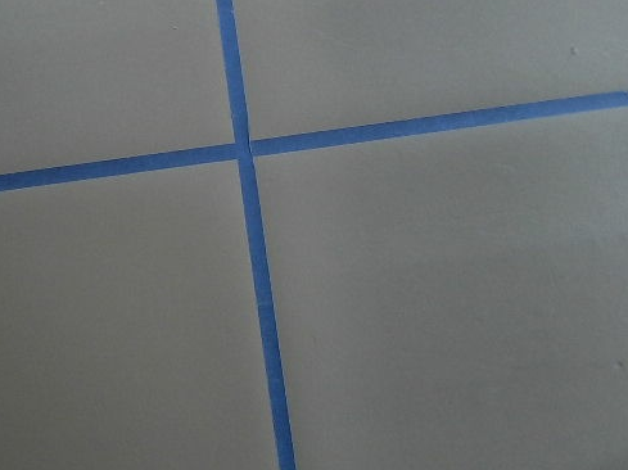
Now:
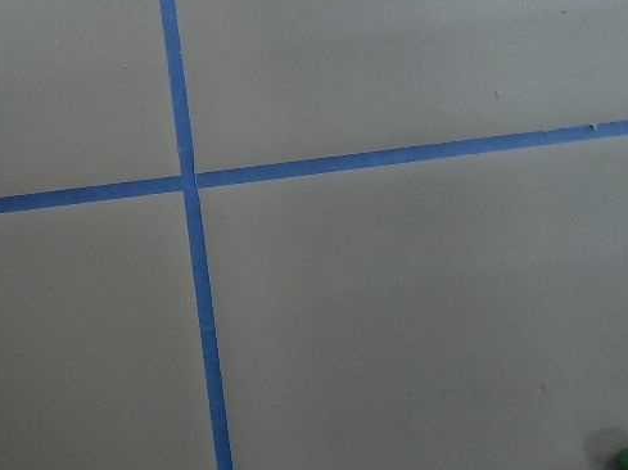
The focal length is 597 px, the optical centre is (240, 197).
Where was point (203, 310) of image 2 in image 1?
[260, 284]
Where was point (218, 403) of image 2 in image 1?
[277, 382]
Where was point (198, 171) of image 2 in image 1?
[253, 138]
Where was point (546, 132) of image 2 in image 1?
[626, 93]
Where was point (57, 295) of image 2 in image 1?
[107, 270]
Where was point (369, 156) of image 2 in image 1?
[435, 120]
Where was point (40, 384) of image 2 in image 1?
[91, 362]
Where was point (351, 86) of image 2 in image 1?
[415, 45]
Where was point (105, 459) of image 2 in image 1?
[160, 439]
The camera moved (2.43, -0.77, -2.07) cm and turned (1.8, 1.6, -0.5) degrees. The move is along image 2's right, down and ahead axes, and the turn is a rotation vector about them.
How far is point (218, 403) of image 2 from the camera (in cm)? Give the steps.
Same point in image 1: (277, 382)
Lens distortion: small
Without the rotation = (277, 382) rotated by (-1.8, -1.6, 0.5) degrees = (259, 403)
Shift in x = 259 − 218 = 41 px
Pixels from centre = 259 − 240 = 19 px
Depth = (focal length × move right − pixels from centre × move ahead) / shift = (597 × 2.43 − 19 × (-2.07)) / 41 = (1450.71 − (-39.33)) / 41 = 1490.04 / 41 = 36.3 cm
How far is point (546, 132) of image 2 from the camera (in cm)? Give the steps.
Same point in image 1: (626, 93)
Lens distortion: small
Without the rotation = (626, 93) rotated by (-1.8, -1.6, 0.5) degrees = (602, 117)
Shift in x = 602 − 546 = 56 px
Pixels from centre = 602 − 240 = 362 px
Depth = (focal length × move right − pixels from centre × move ahead) / shift = (597 × 2.43 − 362 × (-2.07)) / 56 = (1450.71 − (-749.34)) / 56 = 2200.05 / 56 = 39.3 cm
